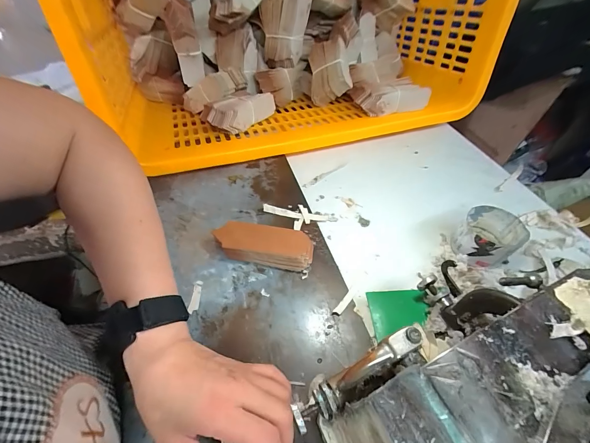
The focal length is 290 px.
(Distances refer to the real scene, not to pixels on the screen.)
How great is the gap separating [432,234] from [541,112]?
3.902 feet

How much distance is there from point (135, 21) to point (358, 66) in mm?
391

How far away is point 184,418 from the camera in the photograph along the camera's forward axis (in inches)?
7.99

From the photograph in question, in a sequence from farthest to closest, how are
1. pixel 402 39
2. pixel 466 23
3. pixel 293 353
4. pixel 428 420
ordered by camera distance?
pixel 402 39 → pixel 466 23 → pixel 293 353 → pixel 428 420

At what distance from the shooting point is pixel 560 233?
0.417 metres

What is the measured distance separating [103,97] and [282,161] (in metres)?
0.253

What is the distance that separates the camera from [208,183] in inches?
17.46

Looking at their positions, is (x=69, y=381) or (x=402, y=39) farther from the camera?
(x=402, y=39)

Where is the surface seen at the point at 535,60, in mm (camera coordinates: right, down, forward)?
(1015, -679, 1230)

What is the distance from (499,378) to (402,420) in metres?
0.062

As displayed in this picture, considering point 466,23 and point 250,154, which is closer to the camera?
point 250,154

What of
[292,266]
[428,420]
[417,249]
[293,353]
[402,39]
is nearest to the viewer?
[428,420]

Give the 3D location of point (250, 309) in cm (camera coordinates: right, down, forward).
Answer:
(-5.1, 10.0, 33.2)

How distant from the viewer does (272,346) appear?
0.311 metres

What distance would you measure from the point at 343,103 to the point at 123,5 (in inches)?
15.53

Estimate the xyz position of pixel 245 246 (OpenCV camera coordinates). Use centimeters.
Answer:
(-5.8, 2.9, 34.3)

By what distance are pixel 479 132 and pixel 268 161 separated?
1.377 metres

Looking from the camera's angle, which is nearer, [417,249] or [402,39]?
[417,249]

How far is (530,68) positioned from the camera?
1252mm

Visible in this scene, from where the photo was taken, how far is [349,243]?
396mm

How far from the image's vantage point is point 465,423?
15.9cm

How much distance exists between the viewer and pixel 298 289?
0.349 m

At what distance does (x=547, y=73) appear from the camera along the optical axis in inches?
50.06
